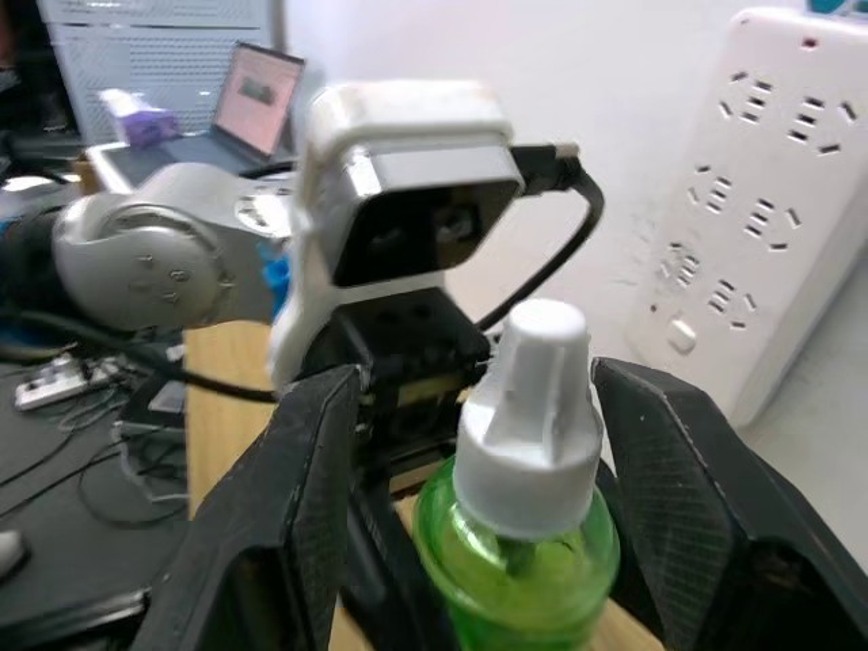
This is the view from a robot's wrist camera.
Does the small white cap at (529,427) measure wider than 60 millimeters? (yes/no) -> No.
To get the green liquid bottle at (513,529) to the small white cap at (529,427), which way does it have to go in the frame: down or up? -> Up.
